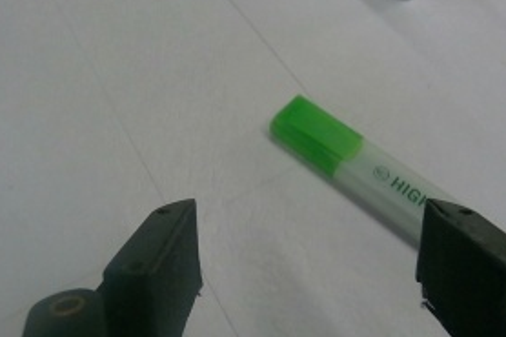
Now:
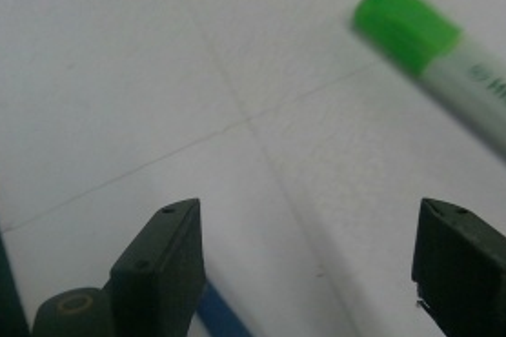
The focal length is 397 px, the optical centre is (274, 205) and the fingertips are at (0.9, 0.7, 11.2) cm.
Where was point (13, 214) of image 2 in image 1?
out of view
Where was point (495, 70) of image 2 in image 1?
[394, 169]
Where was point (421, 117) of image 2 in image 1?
[338, 214]
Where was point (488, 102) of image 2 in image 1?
[393, 198]
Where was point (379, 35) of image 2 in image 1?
[295, 144]
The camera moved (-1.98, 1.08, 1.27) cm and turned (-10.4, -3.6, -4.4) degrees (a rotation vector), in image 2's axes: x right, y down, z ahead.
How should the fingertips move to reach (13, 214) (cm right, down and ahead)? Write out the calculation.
In image 1: out of view, so can't triangulate
Depth ≈ 15.8 cm
Right of the camera = (x - centre x) * depth / focal length = (13 - 274) * 15.8 / 397 = -10.4 cm
Down from the camera = (y - centre y) * depth / focal length = (214 - 205) * 15.8 / 397 = 0.4 cm
Offset = (right, down, depth) - fingertips = (-10.4, 0.4, 15.8) - (0.9, 0.7, 11.2) = (-11.3, -0.3, 4.6) cm
Between the fingers? no
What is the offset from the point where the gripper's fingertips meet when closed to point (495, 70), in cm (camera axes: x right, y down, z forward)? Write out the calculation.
In image 1: (394, 169)
Lens distortion: small
With the camera's turn undone = (394, 169) rotated by (10.4, 3.6, 4.4) degrees = (432, 104)
Disparity in x = 432 - 495 = -63 px
Pixels from centre = 432 - 274 = 158 px
Depth = (focal length * move right - pixels from centre * move ahead) / disparity = (397 * (-1.98) - 158 * 1.27) / (-63) = (-786.06 - 200.66) / (-63) = -986.72 / (-63) = 15.7 cm
Right of the camera ≈ 8.9 cm
Down from the camera ≈ -5.4 cm
Offset = (right, down, depth) - fingertips = (8.9, -5.4, 15.7) - (0.9, 0.7, 11.2) = (8.0, -6.1, 4.5) cm
Between the fingers? no
